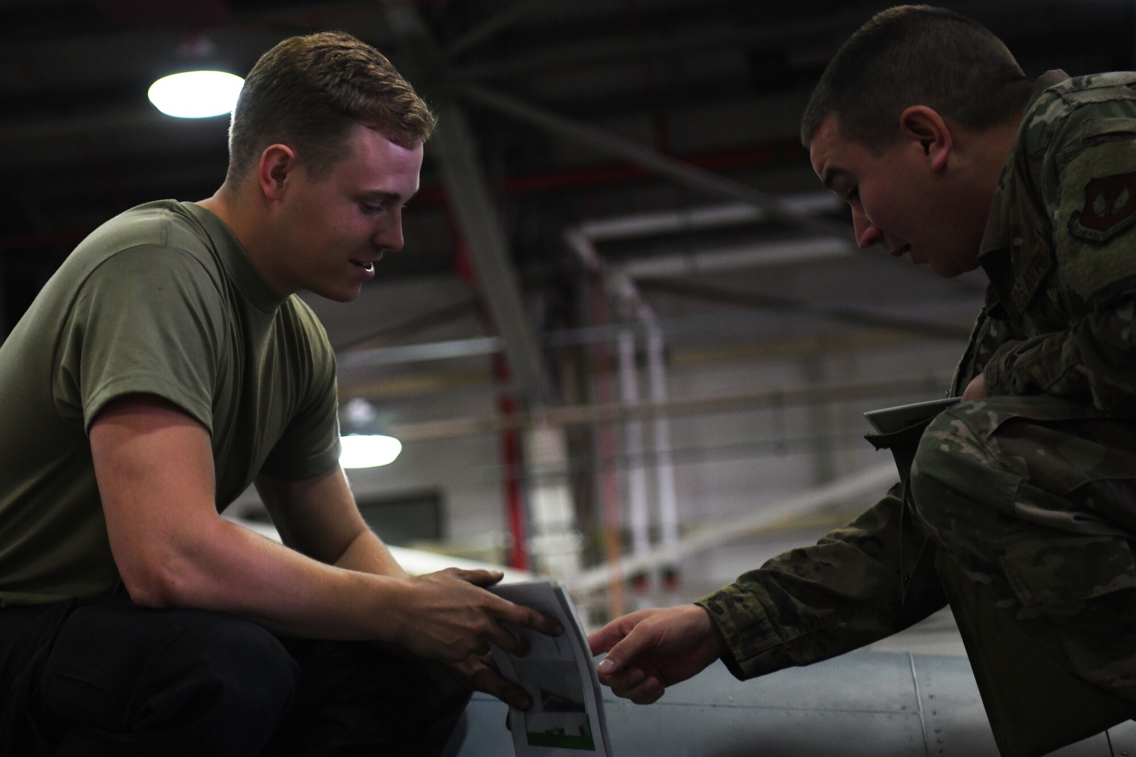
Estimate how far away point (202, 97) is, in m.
4.074
